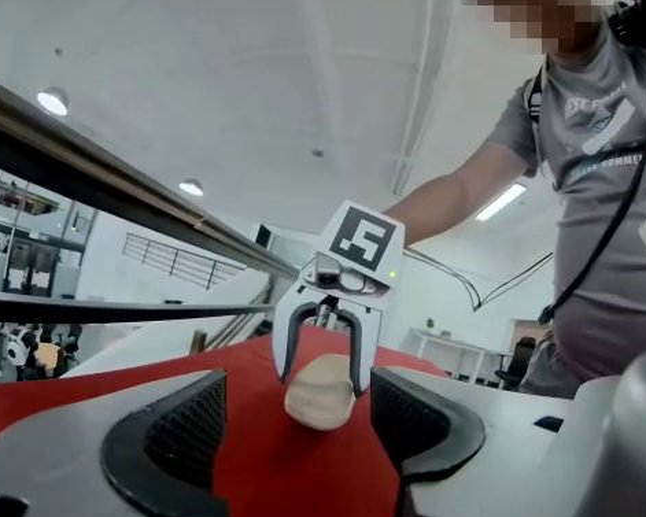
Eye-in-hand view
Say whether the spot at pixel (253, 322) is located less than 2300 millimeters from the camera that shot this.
no

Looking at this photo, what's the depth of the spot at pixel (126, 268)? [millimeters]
5951 millimeters

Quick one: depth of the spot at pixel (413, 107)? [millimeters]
2559 millimeters

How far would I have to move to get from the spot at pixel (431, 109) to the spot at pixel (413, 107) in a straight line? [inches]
10.0 inches

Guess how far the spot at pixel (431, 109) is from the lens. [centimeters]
247.9 centimeters

